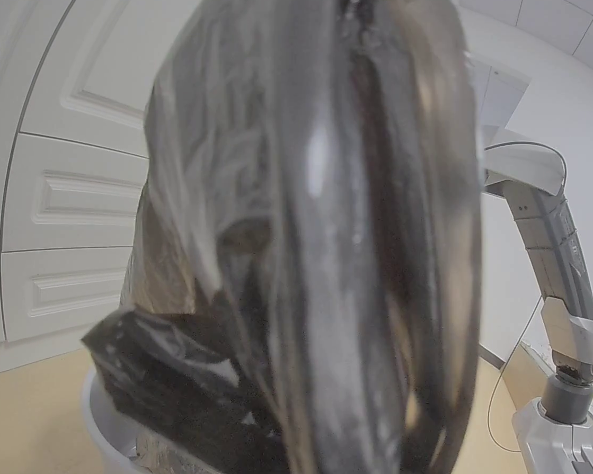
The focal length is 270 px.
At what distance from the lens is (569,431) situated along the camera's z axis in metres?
0.198

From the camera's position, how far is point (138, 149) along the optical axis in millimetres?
488

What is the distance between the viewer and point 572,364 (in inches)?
9.20

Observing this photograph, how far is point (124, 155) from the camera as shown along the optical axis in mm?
470
